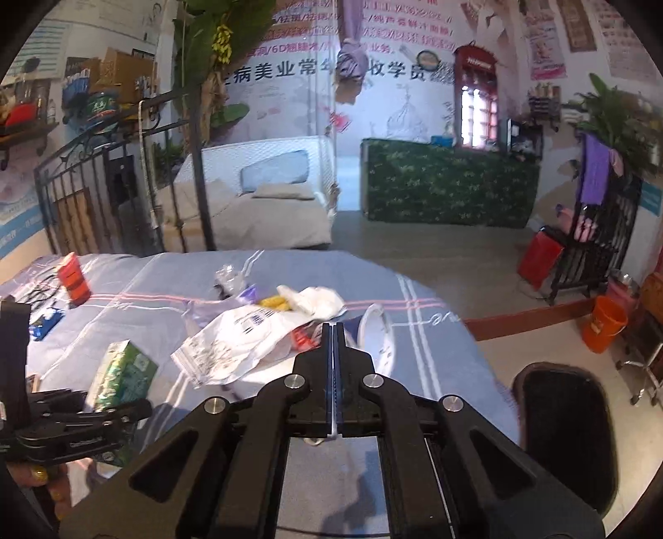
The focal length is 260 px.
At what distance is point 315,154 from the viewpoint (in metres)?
1.68

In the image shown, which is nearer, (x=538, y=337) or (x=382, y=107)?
(x=538, y=337)

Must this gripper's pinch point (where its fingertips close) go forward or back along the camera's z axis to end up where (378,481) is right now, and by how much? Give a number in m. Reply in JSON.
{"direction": "forward", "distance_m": 0.029}

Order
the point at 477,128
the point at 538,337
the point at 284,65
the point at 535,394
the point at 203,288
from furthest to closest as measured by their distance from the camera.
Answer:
the point at 477,128, the point at 284,65, the point at 538,337, the point at 203,288, the point at 535,394

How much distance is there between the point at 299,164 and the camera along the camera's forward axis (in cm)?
167.7

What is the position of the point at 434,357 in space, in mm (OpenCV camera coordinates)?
(128, 113, 296)

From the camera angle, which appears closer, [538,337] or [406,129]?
[538,337]

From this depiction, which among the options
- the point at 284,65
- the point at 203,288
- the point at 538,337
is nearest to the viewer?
the point at 203,288

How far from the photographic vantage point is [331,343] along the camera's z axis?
98 millimetres

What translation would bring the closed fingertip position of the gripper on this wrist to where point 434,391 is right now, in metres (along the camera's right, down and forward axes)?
(0.111, 0.101, 0.118)

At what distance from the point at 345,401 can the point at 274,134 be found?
101.52 inches

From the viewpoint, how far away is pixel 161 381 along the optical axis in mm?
251

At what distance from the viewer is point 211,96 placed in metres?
1.59

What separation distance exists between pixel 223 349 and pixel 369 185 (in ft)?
6.85

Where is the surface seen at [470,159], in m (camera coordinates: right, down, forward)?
(1.226, -0.981, 1.910)

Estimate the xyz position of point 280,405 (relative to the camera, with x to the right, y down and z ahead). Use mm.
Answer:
(-15, 37, 62)

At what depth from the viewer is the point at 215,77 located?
146.5cm

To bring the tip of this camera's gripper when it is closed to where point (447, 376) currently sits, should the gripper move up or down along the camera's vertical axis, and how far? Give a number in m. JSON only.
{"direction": "down", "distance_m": 0.091}

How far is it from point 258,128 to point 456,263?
212.5 cm

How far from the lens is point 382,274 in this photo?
1.532 feet

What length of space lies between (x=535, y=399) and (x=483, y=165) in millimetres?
2253

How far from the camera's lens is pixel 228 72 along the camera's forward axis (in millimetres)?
1828

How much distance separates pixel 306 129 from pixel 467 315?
210.3cm

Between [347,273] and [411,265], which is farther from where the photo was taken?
[411,265]

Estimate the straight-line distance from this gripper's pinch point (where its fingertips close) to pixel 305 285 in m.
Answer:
0.33

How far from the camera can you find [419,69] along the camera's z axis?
1857mm

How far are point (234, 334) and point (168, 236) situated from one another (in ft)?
4.79
